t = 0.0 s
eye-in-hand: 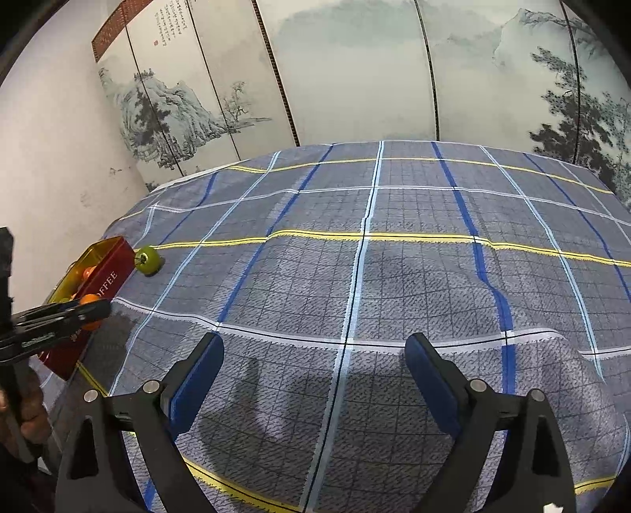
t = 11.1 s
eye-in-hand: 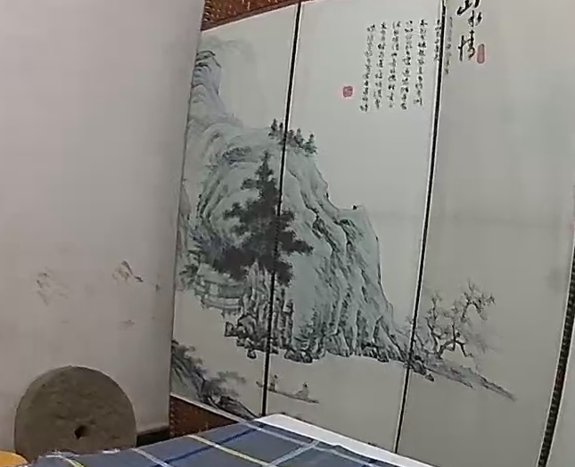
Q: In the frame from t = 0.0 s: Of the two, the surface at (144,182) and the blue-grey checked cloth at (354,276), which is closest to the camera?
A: the blue-grey checked cloth at (354,276)
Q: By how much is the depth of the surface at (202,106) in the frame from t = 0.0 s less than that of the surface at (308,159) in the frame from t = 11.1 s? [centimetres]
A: 69.1 cm
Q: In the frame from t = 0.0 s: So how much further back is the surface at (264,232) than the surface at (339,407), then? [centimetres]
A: 14.6 cm
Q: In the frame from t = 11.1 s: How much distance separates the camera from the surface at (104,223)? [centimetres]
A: 190.7 cm
